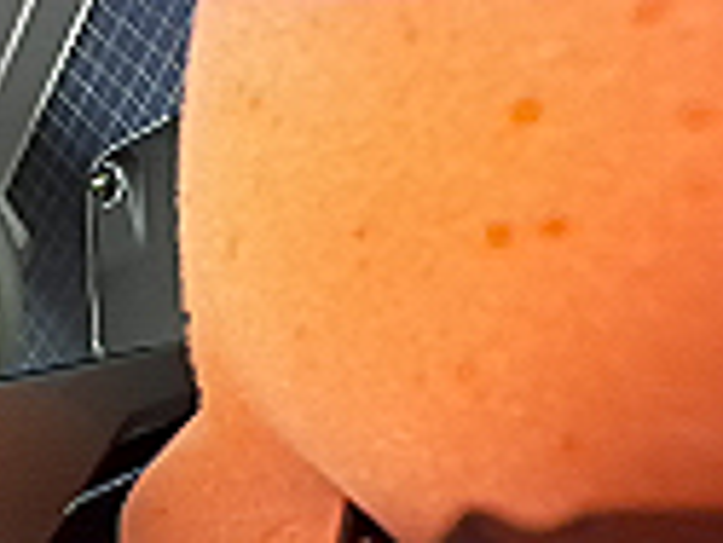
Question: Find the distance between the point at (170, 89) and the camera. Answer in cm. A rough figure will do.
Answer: 95

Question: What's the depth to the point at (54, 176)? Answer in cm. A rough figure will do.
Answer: 109

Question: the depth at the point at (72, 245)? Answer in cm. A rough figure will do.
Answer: 108

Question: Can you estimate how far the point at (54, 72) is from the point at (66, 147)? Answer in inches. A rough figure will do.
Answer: 7

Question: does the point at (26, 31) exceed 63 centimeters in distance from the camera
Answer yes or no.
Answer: yes

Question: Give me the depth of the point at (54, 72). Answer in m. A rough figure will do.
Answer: 1.07

